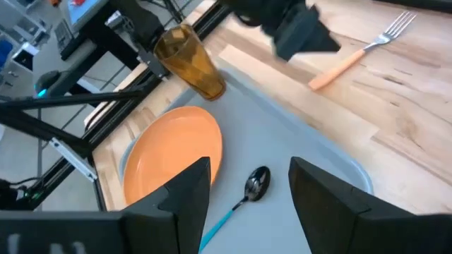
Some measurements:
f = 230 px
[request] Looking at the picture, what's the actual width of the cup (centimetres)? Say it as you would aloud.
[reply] Eight centimetres
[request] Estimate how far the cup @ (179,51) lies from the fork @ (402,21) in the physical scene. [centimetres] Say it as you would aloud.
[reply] Forty-one centimetres
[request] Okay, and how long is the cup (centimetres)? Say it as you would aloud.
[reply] Seventeen centimetres
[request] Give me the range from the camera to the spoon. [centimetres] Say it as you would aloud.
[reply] Thirty-six centimetres
